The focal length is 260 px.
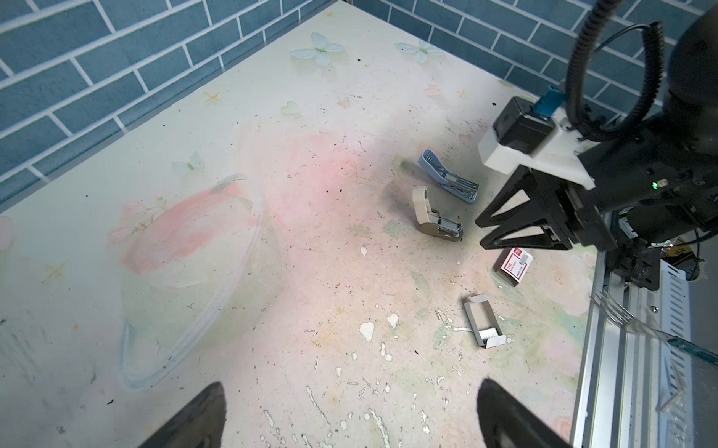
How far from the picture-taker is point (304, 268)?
1.084ft

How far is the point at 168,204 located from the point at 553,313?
0.547m

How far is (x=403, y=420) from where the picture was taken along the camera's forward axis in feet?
0.867

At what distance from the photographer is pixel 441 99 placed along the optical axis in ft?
1.815

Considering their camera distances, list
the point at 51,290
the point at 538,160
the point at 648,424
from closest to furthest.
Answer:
the point at 538,160
the point at 51,290
the point at 648,424

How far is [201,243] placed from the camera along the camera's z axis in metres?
0.327

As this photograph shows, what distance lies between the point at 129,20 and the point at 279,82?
21.5 cm

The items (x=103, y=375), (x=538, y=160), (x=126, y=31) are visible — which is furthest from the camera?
(x=126, y=31)

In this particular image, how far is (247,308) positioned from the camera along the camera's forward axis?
11.63 inches

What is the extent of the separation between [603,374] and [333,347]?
34.5cm

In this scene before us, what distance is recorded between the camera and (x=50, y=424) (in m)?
0.217

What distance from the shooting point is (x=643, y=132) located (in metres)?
0.206

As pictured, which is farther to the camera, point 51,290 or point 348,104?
point 348,104

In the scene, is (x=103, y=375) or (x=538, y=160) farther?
(x=103, y=375)

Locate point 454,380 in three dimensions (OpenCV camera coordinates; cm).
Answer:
(11.1, 17.1, 29.2)

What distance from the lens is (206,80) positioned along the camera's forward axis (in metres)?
0.488

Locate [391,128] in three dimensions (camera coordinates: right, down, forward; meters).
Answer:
(0.058, -0.161, 0.488)

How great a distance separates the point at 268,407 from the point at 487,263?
330 mm

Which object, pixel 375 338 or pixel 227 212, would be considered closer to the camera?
pixel 375 338

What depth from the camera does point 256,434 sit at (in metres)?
0.239

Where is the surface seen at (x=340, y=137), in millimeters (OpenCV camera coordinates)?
(-33, -137, 457)

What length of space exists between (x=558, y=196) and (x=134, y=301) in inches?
17.80

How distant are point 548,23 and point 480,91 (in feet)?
0.581
